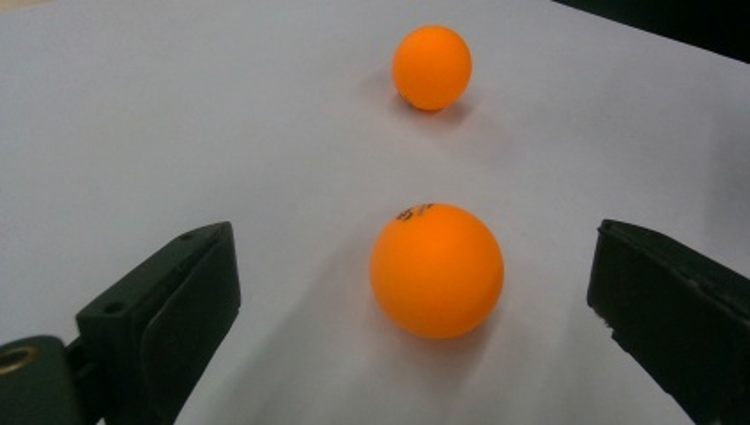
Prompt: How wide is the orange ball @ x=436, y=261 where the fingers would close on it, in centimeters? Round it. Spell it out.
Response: Four centimetres.

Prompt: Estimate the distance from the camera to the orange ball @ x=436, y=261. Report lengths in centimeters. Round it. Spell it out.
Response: Ten centimetres.

